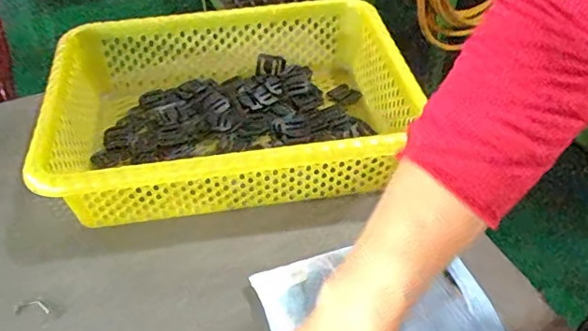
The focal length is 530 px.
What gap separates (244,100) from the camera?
60.5 cm

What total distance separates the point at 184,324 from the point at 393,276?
0.214 meters

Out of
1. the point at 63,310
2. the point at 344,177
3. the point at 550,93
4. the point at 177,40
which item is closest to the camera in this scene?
the point at 550,93

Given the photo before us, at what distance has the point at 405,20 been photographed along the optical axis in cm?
140.1

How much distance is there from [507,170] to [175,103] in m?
0.410

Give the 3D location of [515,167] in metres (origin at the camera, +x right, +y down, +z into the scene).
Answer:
(0.118, 0.001, 0.288)

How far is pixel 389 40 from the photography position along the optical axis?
1.865 feet

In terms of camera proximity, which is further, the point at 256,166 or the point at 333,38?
the point at 333,38

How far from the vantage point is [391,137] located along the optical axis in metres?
0.452

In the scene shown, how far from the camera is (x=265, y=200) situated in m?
0.500

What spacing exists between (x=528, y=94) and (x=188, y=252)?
1.022ft

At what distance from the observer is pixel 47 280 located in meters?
0.457

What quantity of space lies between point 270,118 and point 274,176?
130mm

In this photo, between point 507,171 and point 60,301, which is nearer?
point 507,171

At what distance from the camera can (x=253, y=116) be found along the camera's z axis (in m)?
0.592

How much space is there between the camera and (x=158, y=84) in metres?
0.636

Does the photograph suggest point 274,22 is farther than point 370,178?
Yes

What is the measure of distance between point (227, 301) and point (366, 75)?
305mm

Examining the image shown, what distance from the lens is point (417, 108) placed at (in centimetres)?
50.4

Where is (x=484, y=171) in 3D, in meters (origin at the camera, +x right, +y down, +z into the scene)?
(0.102, 0.003, 0.289)

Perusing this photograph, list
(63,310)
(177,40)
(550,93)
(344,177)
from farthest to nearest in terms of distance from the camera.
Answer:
(177,40), (344,177), (63,310), (550,93)

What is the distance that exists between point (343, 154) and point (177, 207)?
0.524 feet

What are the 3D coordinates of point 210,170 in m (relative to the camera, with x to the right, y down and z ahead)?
(-0.069, 0.004, 0.436)
